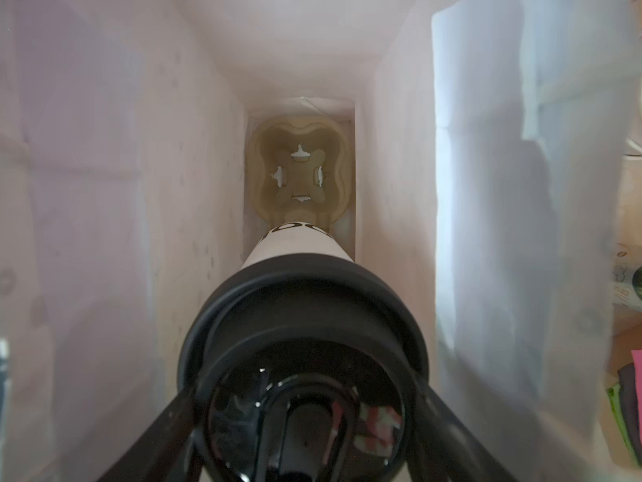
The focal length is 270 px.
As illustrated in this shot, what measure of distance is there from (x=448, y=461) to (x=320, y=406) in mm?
30

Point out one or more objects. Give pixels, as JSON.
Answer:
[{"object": "takeout coffee", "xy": [299, 246]}, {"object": "brown pulp cup carrier", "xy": [301, 175]}]

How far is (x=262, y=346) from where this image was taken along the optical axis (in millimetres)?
70

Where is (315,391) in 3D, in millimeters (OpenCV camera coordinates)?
(-2, 37, 72)

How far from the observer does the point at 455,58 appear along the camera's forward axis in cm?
8.6

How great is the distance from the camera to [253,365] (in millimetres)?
72

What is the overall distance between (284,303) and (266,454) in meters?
0.039

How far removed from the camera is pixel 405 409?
80 mm

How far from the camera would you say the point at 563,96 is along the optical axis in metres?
0.065

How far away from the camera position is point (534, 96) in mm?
69

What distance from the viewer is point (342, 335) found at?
7.1 cm

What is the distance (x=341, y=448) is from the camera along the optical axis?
7.7cm

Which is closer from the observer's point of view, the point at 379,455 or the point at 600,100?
the point at 600,100

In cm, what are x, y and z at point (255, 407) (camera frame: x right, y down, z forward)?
(-1.8, 4.2, 7.4)

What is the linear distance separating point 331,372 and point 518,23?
96mm

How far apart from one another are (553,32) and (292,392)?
102 mm
